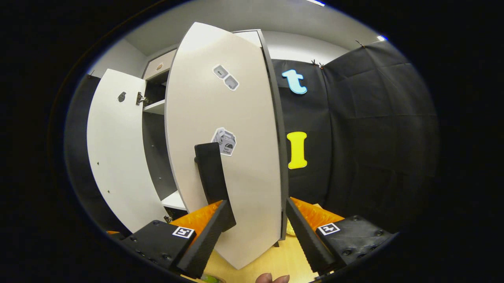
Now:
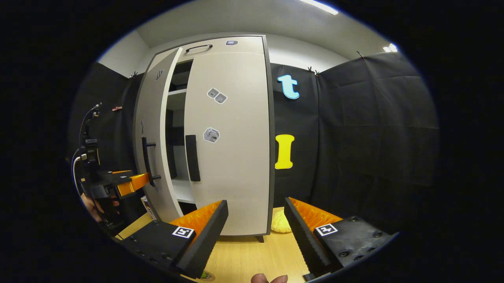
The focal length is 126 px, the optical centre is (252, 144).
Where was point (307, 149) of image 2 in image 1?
[320, 146]
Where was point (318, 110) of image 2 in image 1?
[328, 104]
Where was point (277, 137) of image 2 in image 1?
[288, 135]
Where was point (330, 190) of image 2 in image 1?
[347, 187]
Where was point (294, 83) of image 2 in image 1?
[300, 77]
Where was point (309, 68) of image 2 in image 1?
[313, 61]
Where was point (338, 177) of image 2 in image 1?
[354, 173]
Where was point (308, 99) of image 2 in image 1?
[316, 93]
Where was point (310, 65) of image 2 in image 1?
[314, 58]
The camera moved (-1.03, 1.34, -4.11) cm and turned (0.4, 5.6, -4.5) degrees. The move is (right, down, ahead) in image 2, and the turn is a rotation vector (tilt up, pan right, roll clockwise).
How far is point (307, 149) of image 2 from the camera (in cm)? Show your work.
Match in image 1: (320, 146)
Lens distortion: too large to triangulate
Depth by eye ≈ 106.1 cm
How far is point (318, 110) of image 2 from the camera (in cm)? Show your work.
Match in image 1: (328, 104)
Lens distortion: too large to triangulate
Depth by eye ≈ 105.2 cm
